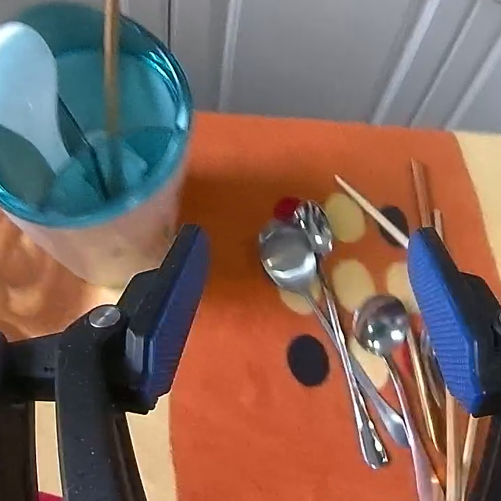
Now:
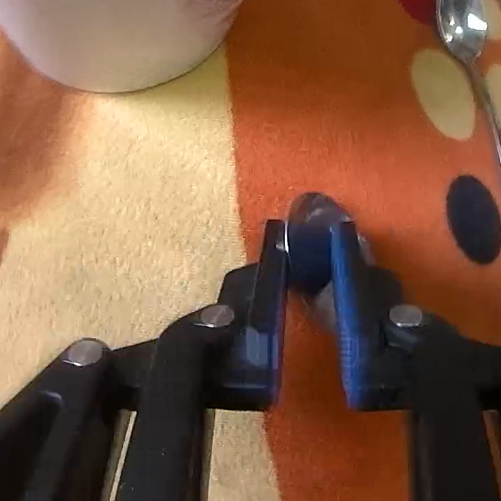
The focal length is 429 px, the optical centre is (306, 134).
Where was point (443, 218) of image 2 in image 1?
[285, 359]
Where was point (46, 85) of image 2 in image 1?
[77, 280]
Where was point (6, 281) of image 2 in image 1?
hidden
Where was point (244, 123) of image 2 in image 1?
hidden
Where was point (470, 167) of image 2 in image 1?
[308, 330]
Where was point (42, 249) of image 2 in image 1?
hidden
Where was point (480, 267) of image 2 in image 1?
[309, 388]
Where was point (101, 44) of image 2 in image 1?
[98, 272]
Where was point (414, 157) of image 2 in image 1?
[268, 324]
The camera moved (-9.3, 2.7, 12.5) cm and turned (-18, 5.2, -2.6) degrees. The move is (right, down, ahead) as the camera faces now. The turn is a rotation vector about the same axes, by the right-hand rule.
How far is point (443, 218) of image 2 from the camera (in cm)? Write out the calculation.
In image 1: (285, 359)
Lens distortion: too large to triangulate
Estimated depth ≈ 15.0 cm
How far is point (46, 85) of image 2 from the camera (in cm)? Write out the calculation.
In image 1: (77, 280)
Lens distortion: too large to triangulate
Estimated depth ≈ 12.4 cm
